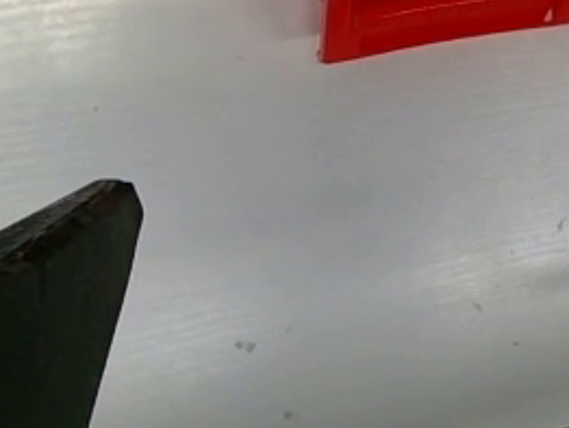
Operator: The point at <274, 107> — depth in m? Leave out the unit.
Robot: 0.382
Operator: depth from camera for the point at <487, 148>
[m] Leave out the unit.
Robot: 0.404
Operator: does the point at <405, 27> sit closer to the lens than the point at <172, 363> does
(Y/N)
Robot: Y
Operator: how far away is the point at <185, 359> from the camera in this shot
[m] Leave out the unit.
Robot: 0.402
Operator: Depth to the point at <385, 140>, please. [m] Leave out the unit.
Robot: 0.394
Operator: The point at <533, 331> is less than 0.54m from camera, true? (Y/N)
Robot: Y
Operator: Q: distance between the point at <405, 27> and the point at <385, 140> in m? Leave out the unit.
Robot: 0.066
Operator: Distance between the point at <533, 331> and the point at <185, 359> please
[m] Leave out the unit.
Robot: 0.171
